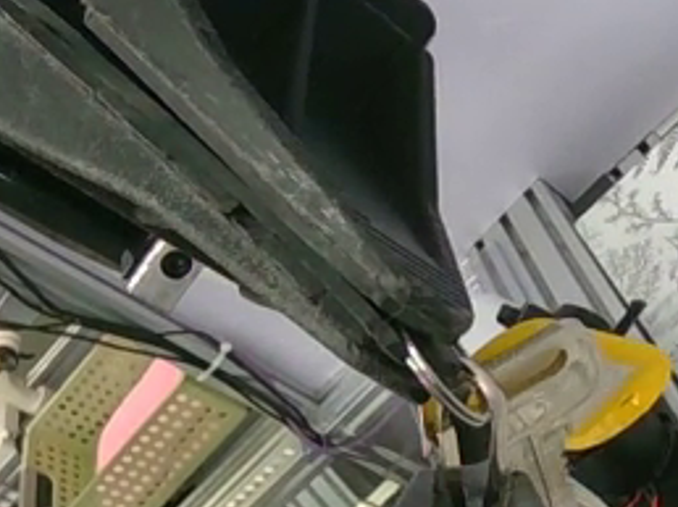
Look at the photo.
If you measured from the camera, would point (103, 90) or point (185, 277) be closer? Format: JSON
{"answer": "point (103, 90)"}
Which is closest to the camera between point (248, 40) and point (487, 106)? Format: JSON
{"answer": "point (248, 40)"}
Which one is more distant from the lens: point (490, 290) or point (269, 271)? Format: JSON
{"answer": "point (490, 290)"}
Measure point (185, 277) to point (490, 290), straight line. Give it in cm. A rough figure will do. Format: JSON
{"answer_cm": 65}
